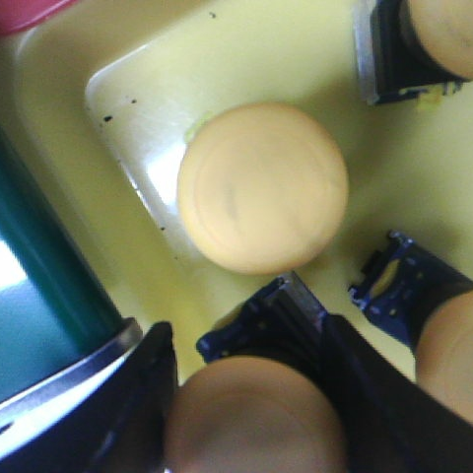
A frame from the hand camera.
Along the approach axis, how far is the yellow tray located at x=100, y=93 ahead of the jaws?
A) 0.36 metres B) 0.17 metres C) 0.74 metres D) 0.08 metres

D)

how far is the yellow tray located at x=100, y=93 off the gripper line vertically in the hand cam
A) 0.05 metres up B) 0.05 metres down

A)

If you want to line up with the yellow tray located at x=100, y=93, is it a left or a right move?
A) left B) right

A)

